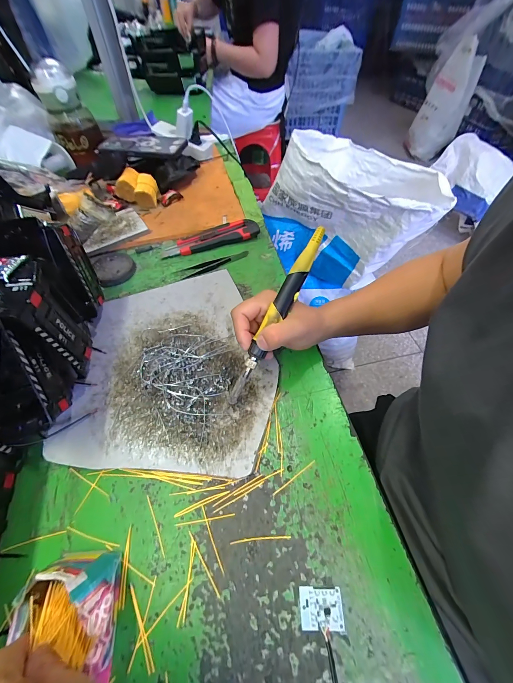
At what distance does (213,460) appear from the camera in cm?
26.5

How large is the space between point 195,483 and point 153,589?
0.079 meters

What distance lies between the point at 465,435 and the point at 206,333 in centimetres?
27.5

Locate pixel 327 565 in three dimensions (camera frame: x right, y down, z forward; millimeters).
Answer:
(58, 186, 228)

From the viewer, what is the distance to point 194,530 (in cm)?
24.3

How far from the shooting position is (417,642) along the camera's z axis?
7.98 inches

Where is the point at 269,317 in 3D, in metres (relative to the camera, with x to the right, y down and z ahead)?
(0.013, -0.024, 0.274)

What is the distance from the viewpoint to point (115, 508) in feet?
0.835

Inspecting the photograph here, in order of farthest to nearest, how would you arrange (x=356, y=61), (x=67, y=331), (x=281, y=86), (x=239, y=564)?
(x=356, y=61) → (x=281, y=86) → (x=67, y=331) → (x=239, y=564)

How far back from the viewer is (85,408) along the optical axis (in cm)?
29.8

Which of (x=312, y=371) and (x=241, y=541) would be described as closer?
(x=241, y=541)

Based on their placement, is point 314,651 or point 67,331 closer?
point 314,651

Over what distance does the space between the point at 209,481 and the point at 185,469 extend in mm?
26

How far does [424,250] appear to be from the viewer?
1.722 m

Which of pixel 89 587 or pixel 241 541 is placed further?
pixel 241 541

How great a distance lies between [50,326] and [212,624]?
279mm

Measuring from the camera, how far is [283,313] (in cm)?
27.4

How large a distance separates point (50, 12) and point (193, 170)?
3.966 ft

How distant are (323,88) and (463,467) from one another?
2.435 metres

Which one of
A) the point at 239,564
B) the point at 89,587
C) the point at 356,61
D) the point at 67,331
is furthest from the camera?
the point at 356,61

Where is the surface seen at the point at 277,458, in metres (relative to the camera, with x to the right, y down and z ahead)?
(0.021, 0.118, 0.277)

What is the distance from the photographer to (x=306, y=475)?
26.8cm

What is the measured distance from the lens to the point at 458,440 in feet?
0.618
